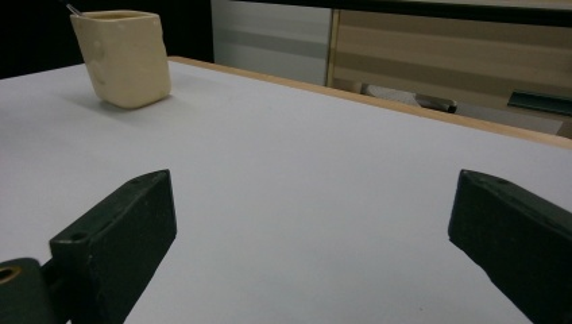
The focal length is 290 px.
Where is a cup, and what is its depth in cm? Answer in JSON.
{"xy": [118, 34], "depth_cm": 33.6}
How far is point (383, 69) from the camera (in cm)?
141.3
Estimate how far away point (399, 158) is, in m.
0.299
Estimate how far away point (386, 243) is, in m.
0.202
